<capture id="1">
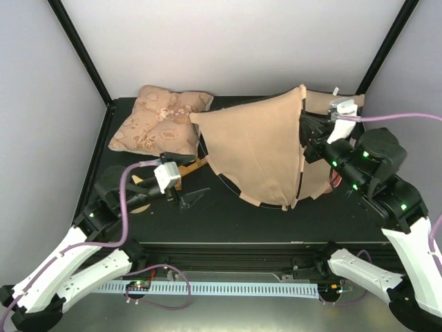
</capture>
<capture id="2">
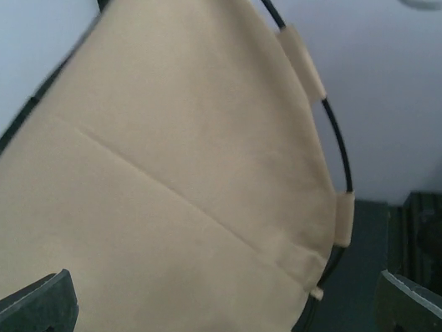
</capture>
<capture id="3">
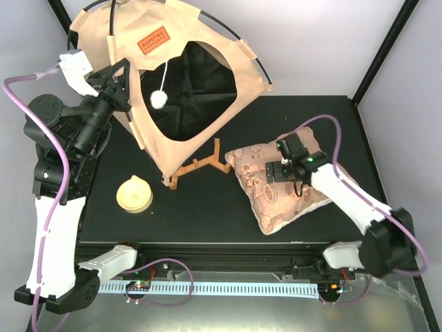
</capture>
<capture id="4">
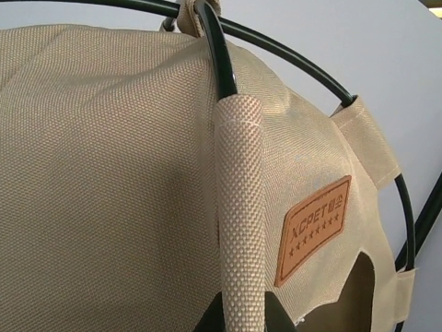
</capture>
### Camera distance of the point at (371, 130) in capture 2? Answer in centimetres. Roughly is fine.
72 cm, roughly.

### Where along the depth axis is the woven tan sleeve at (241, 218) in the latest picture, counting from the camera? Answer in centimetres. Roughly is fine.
7 cm or so.

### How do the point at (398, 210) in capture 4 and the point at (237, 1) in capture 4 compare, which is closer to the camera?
Should be the point at (237, 1) in capture 4.

